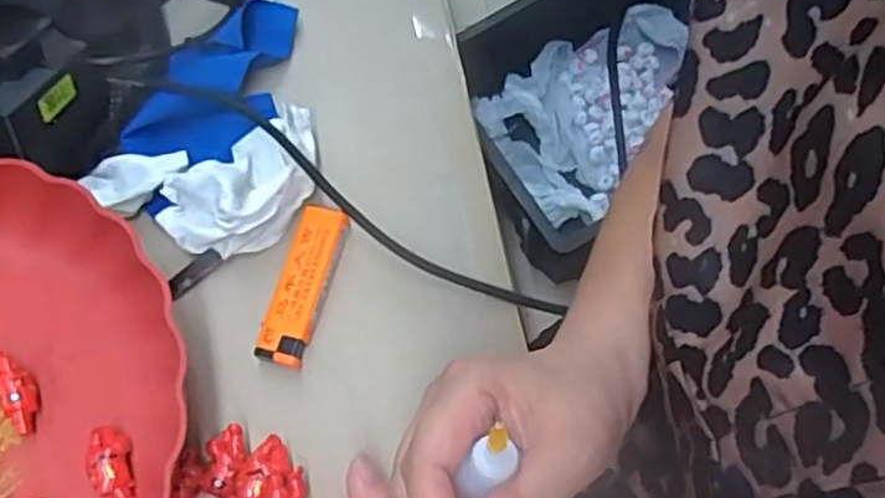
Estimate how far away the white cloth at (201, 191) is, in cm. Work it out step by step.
Edge pixels: (84, 187), (311, 115)
Real size ≈ 11.8 cm
Size in the image = sqrt((311 - 84)^2 + (187 - 115)^2) = 238 px
Focal length ≈ 770 px
Depth = focal length * real size / size in the image = 770 * 11.8 / 238 = 38.2 cm
